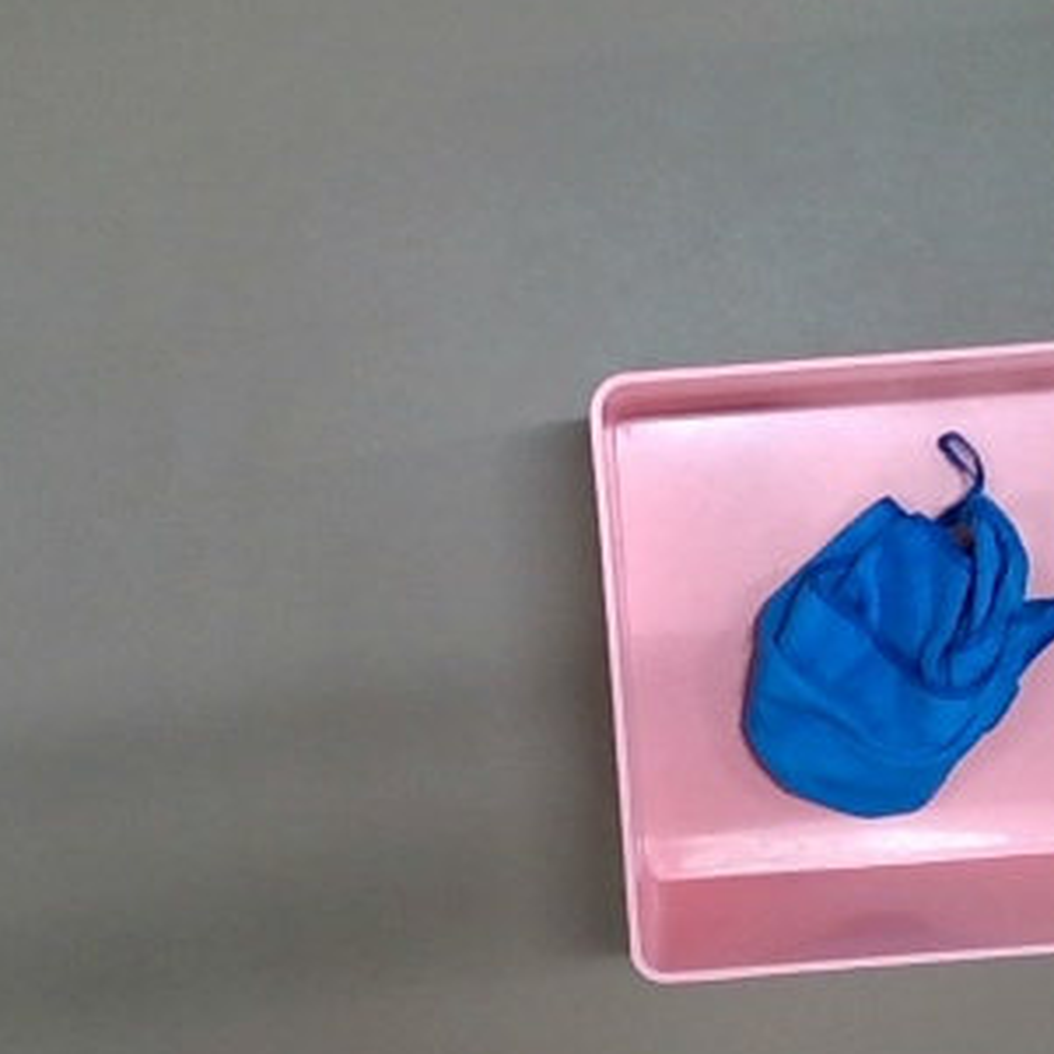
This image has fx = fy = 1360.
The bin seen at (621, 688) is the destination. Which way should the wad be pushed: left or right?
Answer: left
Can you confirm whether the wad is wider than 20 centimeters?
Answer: no
